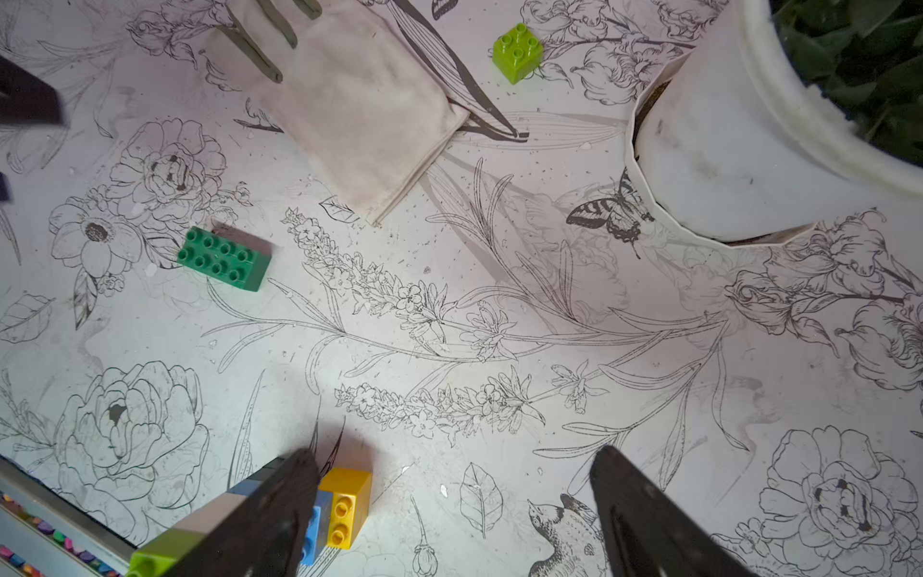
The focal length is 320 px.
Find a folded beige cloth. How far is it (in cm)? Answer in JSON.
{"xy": [359, 114], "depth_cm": 29.5}
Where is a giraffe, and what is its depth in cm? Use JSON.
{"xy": [344, 503], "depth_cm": 21.6}
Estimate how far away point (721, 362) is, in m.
0.258
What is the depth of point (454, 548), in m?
0.247
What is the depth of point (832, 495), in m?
0.241
